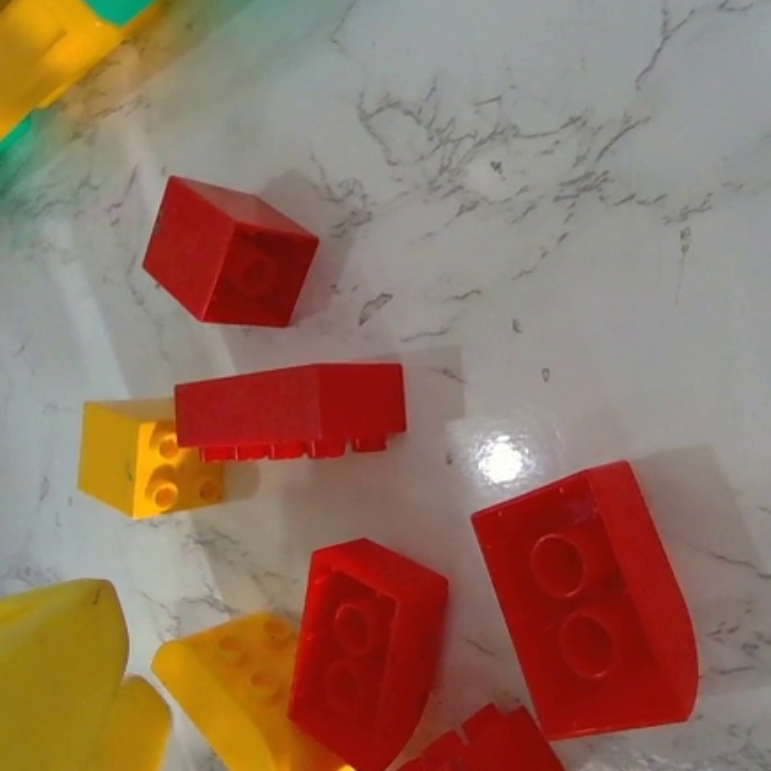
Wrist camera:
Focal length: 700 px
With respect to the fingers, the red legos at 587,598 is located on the right.
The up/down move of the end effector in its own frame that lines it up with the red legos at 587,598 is 1.3 inches down.
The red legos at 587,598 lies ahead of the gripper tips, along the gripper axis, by 1.5 inches.
